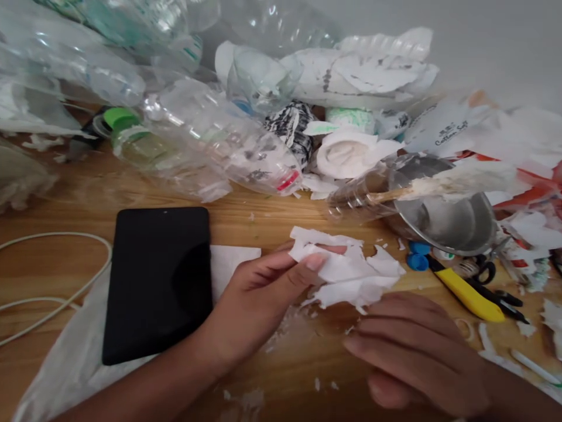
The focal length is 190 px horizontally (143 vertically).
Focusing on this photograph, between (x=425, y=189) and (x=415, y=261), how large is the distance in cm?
17.4

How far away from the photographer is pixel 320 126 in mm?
207

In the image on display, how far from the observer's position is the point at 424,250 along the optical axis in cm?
26.3

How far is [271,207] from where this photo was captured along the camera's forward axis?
0.783 ft

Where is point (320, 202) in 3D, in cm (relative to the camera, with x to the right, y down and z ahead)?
(5.6, -1.5, 25.6)

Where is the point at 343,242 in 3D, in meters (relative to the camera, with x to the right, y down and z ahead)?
(0.064, 0.042, 0.183)

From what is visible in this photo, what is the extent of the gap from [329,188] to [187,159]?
166 mm

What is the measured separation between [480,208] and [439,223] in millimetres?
60

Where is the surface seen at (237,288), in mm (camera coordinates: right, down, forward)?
(-33, 79, 147)

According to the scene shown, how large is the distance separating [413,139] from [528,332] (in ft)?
1.495

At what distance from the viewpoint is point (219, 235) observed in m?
0.216

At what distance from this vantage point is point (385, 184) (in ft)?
0.698

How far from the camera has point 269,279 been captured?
0.156 metres

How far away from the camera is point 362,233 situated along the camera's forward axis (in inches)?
10.12

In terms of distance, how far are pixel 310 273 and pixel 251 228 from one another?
10.9cm

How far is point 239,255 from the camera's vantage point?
20.6 cm

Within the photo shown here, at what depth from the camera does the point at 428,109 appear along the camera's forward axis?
0.907 ft

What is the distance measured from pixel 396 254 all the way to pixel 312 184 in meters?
0.183
